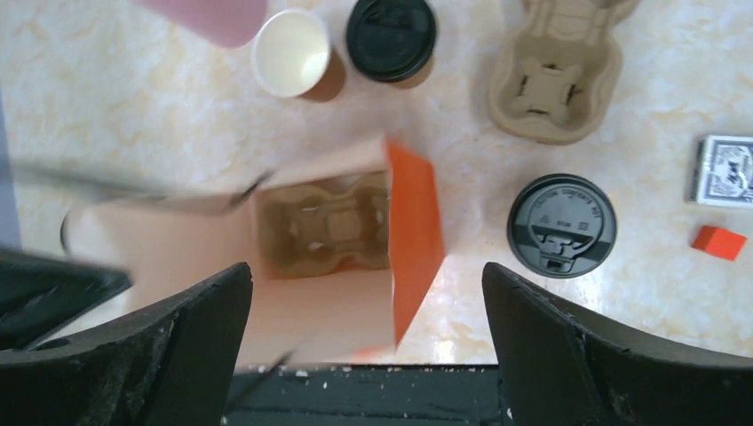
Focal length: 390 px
Taken left-right from the claw, the black lid seen at <563, 221> is located six inches to the right.
Straight-line range from the fingertips to the small orange block: fifteen inches.
The distance separating the tan pulp cup carrier seen at <558, 67> from the fingertips is thirteen inches.
Along the tool axis, the black lid seen at <563, 221> sits beyond the tool tip by five inches.
